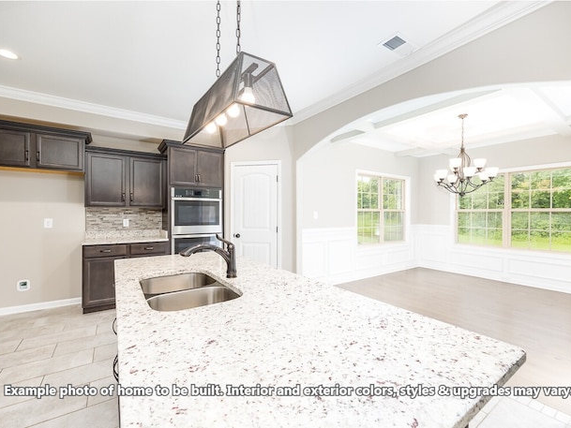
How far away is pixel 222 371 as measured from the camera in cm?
70

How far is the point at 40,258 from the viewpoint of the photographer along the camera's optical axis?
3.51 metres

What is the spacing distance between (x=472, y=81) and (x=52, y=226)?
490 cm

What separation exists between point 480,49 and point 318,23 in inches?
49.2

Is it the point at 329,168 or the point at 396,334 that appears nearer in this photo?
the point at 396,334

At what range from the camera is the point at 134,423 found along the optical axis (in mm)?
528

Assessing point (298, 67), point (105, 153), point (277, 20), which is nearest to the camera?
point (277, 20)

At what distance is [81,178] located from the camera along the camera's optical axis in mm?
3729

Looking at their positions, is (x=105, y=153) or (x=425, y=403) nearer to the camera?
(x=425, y=403)

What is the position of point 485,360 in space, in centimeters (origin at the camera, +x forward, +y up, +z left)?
(76, -42, -57)

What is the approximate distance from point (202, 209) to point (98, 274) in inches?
59.3

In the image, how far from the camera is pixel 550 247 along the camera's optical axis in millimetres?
4653

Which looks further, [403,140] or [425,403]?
[403,140]

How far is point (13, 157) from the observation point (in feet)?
10.0

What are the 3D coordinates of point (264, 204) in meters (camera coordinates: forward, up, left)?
(4.22, 0.15, 0.32)

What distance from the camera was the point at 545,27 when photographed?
67.3 inches

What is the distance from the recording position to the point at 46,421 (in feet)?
5.55

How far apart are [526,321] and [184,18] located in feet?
15.5

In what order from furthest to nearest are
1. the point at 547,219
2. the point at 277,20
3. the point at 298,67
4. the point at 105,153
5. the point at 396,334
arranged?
1. the point at 547,219
2. the point at 105,153
3. the point at 298,67
4. the point at 277,20
5. the point at 396,334

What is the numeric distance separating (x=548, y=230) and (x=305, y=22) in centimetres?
551

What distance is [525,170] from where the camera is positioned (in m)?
4.92

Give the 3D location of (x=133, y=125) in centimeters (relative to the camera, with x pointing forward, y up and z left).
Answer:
(386, 126, 216)

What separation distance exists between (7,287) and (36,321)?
2.24 feet
